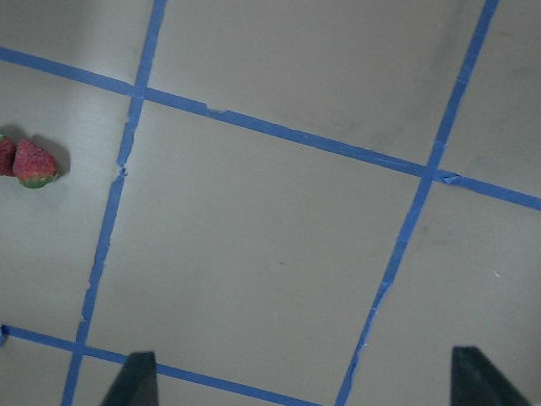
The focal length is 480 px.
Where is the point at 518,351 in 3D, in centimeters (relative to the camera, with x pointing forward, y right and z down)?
(43.6, 22.0, 13.2)

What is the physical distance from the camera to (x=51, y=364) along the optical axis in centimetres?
43.8

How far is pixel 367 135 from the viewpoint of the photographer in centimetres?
38.6

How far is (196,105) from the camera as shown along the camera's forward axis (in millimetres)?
380

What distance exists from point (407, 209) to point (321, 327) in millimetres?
127

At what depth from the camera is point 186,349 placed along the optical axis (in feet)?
1.43

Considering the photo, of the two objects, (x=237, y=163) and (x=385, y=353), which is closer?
(x=237, y=163)

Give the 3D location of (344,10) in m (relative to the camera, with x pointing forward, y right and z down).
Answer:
(0.362, 0.056, -0.146)

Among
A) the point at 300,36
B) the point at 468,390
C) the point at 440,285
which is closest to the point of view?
the point at 468,390

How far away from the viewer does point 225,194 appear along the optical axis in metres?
0.40

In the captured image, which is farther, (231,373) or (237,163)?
(231,373)

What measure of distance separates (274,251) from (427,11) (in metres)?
0.22

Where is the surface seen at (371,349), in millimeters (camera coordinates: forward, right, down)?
(435, 90, 130)

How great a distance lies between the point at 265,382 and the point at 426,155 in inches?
9.67

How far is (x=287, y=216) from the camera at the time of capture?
403mm

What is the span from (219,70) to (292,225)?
13.9cm

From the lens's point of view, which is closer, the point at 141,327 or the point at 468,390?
the point at 468,390

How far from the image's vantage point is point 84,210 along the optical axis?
1.316 feet

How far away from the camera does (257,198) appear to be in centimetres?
39.9

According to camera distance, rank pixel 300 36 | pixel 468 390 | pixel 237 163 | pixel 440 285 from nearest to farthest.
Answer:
pixel 468 390, pixel 300 36, pixel 237 163, pixel 440 285

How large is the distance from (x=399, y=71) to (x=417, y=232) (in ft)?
0.44

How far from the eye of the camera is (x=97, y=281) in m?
0.42

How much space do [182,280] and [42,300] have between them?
12.5 cm
